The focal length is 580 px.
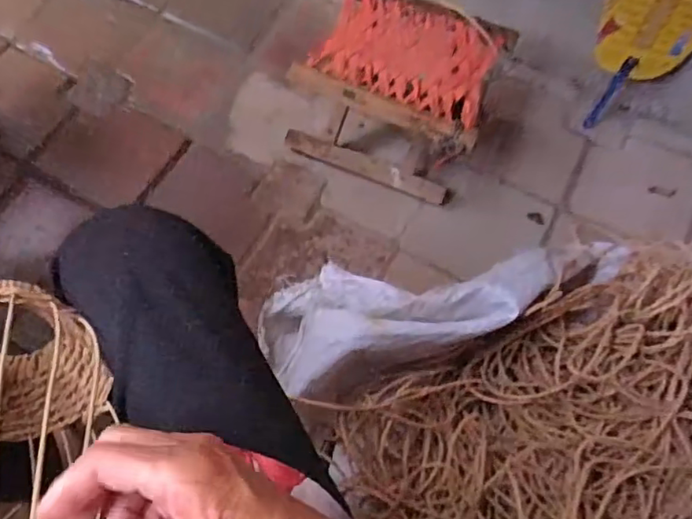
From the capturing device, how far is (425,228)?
1.09 meters

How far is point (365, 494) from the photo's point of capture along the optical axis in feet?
2.51

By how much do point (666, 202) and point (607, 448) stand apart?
0.51 metres

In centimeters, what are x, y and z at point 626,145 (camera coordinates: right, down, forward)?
(49.2, -19.7, 116.3)

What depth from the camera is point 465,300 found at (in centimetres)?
77.6

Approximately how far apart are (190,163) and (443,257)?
0.48m

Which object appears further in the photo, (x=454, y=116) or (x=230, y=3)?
(x=230, y=3)

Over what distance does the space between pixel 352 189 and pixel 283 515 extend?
30.59 inches

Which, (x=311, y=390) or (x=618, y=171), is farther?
(x=618, y=171)

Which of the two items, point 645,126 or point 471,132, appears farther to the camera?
point 645,126

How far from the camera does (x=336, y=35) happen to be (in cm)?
92.8

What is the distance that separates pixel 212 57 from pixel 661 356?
87.9 centimetres

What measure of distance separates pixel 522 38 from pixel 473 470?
73.6cm

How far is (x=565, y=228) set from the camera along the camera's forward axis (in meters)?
1.07

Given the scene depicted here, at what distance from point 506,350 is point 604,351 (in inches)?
4.83

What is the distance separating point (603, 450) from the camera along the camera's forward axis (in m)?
0.82

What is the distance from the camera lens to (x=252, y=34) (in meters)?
1.12

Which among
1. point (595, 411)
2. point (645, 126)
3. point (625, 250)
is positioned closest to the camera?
point (595, 411)

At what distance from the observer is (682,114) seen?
1110 millimetres

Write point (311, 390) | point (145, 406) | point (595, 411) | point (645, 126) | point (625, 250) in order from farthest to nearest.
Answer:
point (645, 126) → point (625, 250) → point (595, 411) → point (311, 390) → point (145, 406)

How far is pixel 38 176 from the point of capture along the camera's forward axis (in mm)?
933

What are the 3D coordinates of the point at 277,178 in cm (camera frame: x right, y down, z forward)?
(-11.7, -13.3, 98.7)

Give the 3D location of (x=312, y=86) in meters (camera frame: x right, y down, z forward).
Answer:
(-0.053, -0.247, 0.875)
